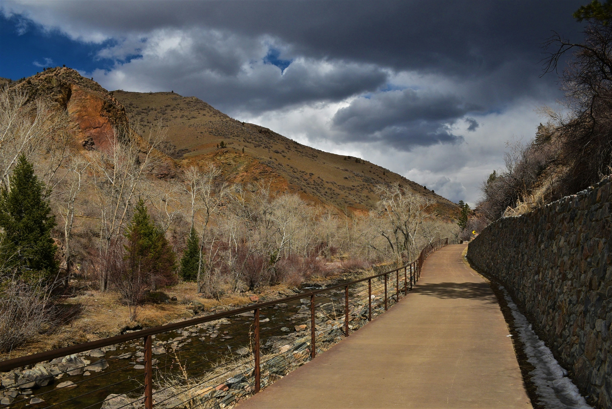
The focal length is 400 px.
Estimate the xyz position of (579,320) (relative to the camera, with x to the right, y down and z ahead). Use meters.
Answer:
(4.03, 1.70, 5.94)

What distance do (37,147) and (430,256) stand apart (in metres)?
35.7

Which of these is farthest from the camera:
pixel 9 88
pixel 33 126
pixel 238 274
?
pixel 9 88

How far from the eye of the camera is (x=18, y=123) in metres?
26.7

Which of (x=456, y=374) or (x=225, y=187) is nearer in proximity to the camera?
(x=456, y=374)

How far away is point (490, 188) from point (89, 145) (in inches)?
1893

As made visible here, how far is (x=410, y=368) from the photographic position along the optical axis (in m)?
6.48

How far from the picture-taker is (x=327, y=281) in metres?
35.0

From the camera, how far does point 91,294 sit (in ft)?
76.2

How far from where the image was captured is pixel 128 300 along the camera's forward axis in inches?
847

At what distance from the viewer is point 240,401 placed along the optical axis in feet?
17.7

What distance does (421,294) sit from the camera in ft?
55.0

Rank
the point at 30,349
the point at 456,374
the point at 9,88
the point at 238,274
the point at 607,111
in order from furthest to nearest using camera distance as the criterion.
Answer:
1. the point at 9,88
2. the point at 238,274
3. the point at 30,349
4. the point at 607,111
5. the point at 456,374

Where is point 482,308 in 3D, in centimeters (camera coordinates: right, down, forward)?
(551, 323, 1258)

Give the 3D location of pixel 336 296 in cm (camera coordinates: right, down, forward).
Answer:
(201, 602, 2644)

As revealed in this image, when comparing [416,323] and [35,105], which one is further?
[35,105]

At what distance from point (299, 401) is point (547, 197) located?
15.7 m

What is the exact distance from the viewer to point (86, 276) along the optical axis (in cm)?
2688

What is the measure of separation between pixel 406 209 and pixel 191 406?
112 ft

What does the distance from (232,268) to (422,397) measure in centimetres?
2431

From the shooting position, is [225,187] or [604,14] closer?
[604,14]

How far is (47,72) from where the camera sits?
5709cm

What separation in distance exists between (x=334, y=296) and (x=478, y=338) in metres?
18.3
